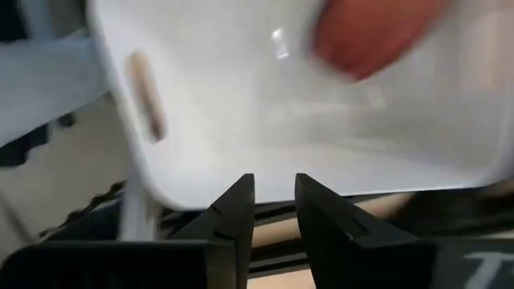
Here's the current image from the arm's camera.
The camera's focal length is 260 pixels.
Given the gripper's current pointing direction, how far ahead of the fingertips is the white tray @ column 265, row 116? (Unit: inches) I'd say 4.7 in.
